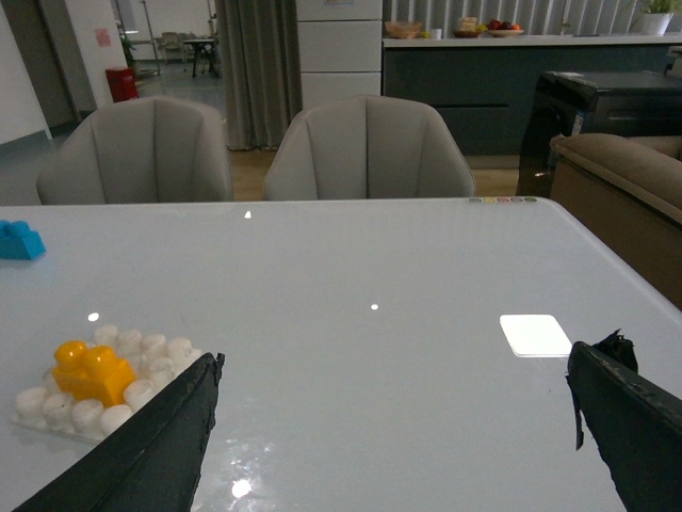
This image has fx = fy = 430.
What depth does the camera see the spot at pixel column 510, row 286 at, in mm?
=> 603 millimeters
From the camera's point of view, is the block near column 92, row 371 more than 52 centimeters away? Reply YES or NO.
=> NO
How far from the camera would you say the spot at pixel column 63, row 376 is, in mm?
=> 383 millimeters
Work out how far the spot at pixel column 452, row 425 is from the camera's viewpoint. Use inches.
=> 15.7 inches
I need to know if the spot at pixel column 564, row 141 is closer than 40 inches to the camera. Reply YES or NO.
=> NO
